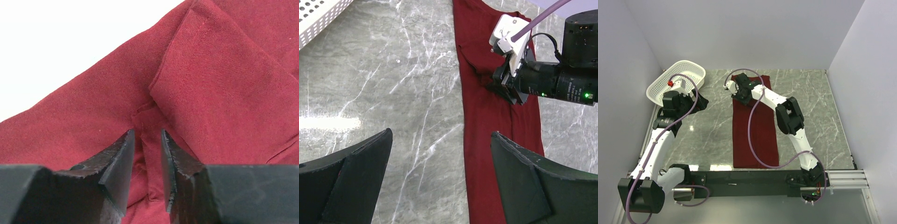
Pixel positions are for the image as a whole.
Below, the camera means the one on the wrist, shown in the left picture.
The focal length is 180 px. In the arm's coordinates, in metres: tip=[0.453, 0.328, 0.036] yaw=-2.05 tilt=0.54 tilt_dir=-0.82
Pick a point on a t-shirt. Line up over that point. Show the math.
T-shirt: at (224, 84)
Spot straight below the gripper: (145, 131)
Offset right in the image ≈ 0.067 m
Offset up in the image ≈ 0.037 m
Image right, in the arm's axes = (cos(yaw), sin(yaw)) = (cos(-2.05), sin(-2.05)) = (-0.461, -0.887)
Image up, in the arm's axes = (-sin(yaw), cos(yaw)) = (0.887, -0.461)
Move = offset right × image right + offset up × image up = 0.067 × (-0.461, -0.887) + 0.037 × (0.887, -0.461) = (0.002, -0.076) m
Goal = tip + move = (0.453, 0.328) + (0.002, -0.076) = (0.455, 0.252) m
Length of the move = √(0.002² + (-0.076)²) = 0.076 m
Lined up already (within 0.02 m)? 0.076 ≥ 0.02, so no
